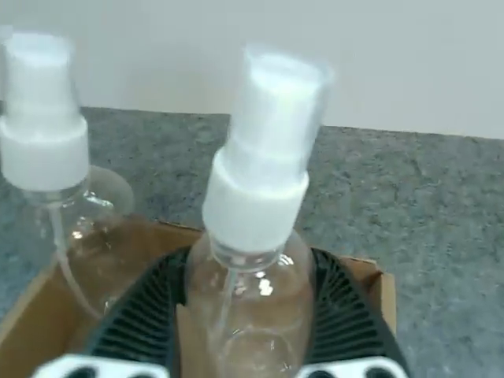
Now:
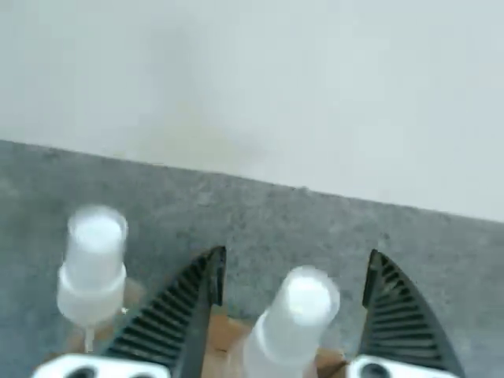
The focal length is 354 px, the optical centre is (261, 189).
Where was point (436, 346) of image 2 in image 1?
on the gripper
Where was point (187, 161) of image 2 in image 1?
[183, 105]
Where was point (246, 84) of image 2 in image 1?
out of view
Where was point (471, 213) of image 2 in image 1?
out of view
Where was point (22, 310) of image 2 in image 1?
[6, 262]
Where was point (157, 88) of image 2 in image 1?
[142, 13]
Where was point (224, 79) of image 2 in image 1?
out of view
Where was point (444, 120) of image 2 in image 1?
[469, 14]
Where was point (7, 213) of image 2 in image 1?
out of view
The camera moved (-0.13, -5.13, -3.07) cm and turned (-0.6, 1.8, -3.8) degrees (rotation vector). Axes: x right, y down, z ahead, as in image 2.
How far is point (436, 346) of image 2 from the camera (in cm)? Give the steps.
In image 1: it moves with the camera, so can't triangulate
Depth by eye ~ 8.2 cm
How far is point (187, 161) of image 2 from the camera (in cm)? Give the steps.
In image 1: (183, 105)
Lens distortion: small
Without the rotation = (183, 105) rotated by (0.6, -1.8, 3.8) degrees = (177, 95)
Parallax in y = 95 - 161 = -66 px
Pixels from centre = 95 - 189 = -94 px
Depth = (focal length * move down - pixels from centre * move ahead) / parallax = (354 * (-5.13) - (-94) * (-3.07)) / (-66) = (-1816.02 - 288.58) / (-66) = -2104.6 / (-66) = 31.9 cm
